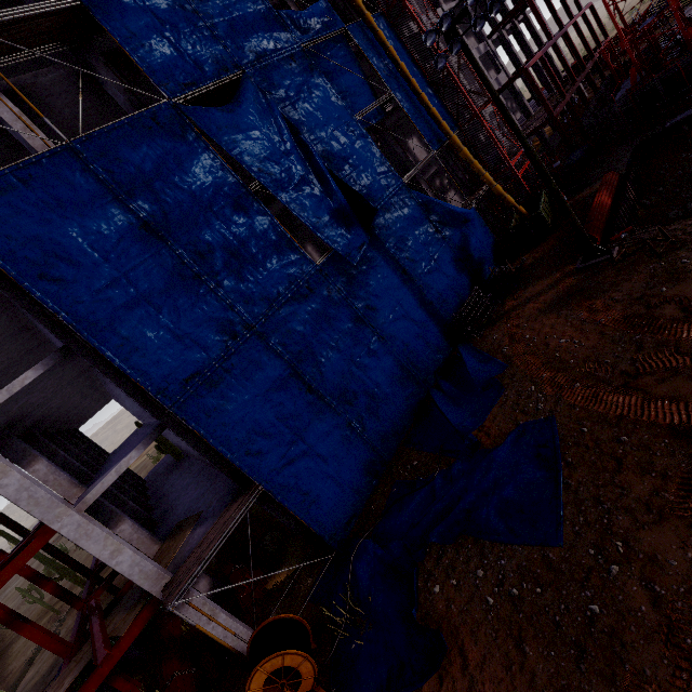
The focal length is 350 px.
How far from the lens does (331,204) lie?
15.5 metres

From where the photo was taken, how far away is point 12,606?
71375 mm

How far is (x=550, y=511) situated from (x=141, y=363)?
1218 centimetres

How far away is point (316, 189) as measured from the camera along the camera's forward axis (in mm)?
15297

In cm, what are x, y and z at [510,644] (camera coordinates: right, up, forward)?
(344, -623, 721)

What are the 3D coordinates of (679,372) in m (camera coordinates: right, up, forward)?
(8.74, -0.69, 9.06)

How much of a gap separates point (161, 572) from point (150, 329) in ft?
26.3

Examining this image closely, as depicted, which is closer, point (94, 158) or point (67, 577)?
point (94, 158)

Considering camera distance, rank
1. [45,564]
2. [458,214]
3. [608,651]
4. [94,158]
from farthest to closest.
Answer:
1. [45,564]
2. [458,214]
3. [94,158]
4. [608,651]

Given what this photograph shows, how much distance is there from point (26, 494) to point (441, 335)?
17.0 meters

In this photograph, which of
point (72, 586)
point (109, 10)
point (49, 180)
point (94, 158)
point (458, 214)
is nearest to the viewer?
point (49, 180)

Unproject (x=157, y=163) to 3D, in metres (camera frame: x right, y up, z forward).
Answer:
(-6.62, 6.39, 12.14)

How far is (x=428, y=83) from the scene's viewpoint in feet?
71.5

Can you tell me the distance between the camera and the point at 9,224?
382 inches

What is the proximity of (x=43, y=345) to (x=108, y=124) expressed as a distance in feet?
53.5

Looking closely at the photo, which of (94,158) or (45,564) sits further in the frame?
(45,564)

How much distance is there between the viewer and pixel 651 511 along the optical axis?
285 inches

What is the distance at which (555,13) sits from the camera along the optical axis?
30.5 meters

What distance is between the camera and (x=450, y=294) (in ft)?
62.2

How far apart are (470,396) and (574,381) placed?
3.90 m

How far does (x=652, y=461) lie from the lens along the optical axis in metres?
8.03

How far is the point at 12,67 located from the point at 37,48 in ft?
17.8

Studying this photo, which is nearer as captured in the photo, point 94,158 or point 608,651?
point 608,651
